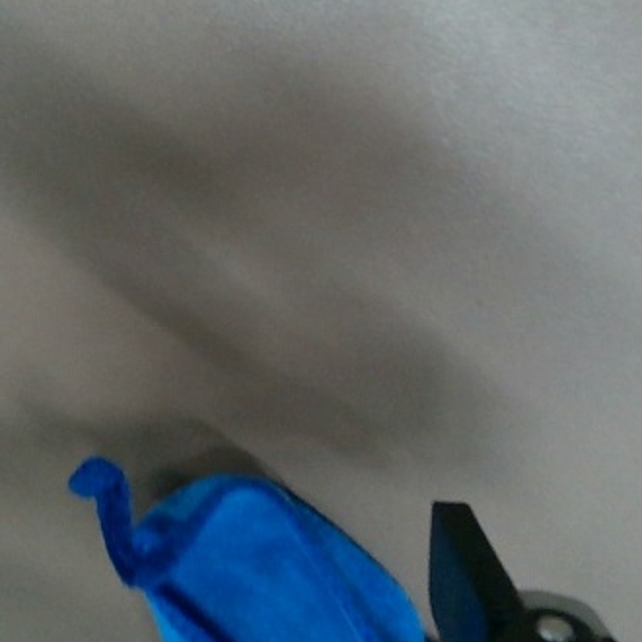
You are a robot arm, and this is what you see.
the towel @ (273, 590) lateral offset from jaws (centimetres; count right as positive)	1.3
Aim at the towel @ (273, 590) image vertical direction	down
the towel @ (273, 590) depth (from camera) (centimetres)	19.5
